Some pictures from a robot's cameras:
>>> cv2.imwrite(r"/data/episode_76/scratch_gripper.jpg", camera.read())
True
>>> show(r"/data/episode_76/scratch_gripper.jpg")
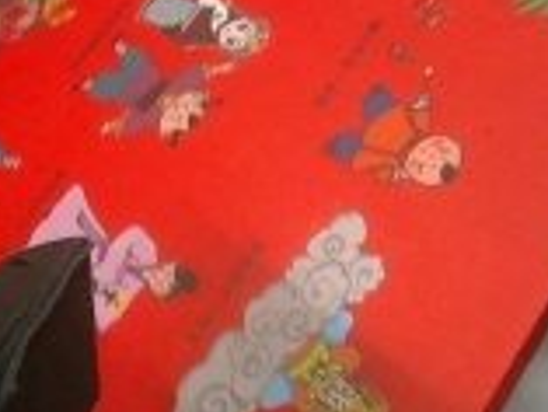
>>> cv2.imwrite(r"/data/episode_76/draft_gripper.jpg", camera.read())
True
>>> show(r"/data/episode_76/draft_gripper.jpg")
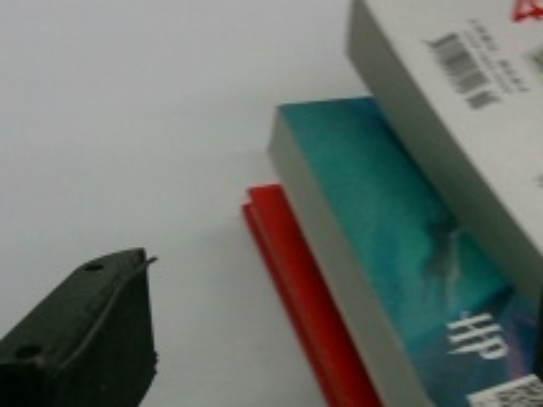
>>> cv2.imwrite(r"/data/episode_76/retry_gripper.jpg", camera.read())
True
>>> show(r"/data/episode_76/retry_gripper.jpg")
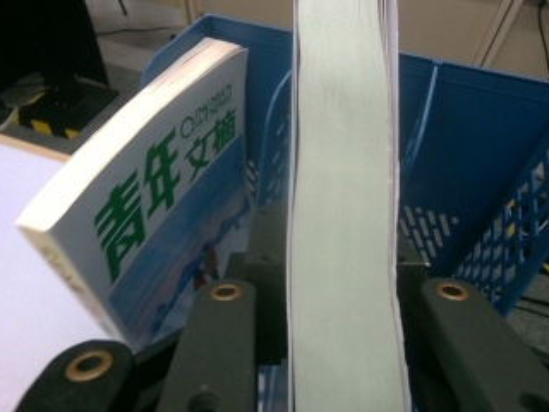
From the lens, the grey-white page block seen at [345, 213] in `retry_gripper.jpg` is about 77 millimetres away.
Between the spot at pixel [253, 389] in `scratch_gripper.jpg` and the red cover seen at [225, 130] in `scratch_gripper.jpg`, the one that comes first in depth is the spot at pixel [253, 389] in `scratch_gripper.jpg`.
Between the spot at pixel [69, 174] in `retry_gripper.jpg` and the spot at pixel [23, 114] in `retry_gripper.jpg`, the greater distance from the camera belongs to the spot at pixel [23, 114] in `retry_gripper.jpg`.
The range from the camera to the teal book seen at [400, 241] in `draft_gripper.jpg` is 136 millimetres.
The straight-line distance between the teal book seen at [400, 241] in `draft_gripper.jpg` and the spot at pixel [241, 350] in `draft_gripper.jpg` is 60 millimetres.
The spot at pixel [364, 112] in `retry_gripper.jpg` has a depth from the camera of 80 millimetres.
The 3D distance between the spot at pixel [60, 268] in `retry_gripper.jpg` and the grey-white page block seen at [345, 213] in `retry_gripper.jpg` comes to 166 millimetres.
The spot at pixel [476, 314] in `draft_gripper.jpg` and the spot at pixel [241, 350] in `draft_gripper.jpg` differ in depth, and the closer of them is the spot at pixel [476, 314] in `draft_gripper.jpg`.
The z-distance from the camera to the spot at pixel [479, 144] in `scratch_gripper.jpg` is 108 millimetres.
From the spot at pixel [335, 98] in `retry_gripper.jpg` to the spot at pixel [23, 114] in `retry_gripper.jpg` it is 1882 millimetres.
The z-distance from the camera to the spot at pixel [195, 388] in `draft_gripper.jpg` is 153 millimetres.
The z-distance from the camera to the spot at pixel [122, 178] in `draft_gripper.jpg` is 199 millimetres.
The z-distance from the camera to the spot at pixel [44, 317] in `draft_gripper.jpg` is 74 millimetres.
